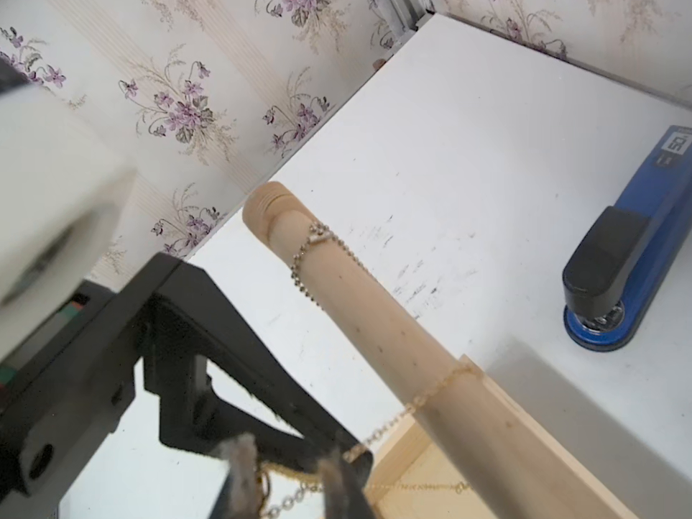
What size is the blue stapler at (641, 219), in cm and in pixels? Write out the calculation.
Physical size ≈ 15.4 cm
Edges: (576, 342), (691, 128)
Apparent size = √((691 − 576)² + (342 − 128)²) = 243 px
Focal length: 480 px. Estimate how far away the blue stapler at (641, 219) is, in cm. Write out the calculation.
Depth = focal length × physical size / apparent size = 480 × 15.4 / 243 = 30.4 cm
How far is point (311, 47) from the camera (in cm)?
67.9
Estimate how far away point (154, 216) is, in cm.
71.9
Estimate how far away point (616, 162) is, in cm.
38.0
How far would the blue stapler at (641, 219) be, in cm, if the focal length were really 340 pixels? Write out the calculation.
Depth = focal length × physical size / apparent size = 340 × 15.4 / 243 = 21.5 cm
